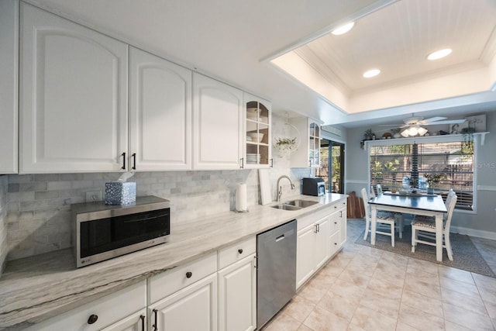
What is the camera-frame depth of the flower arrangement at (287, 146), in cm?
301.6
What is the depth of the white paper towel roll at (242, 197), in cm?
227.5
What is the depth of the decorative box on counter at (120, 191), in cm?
125.9
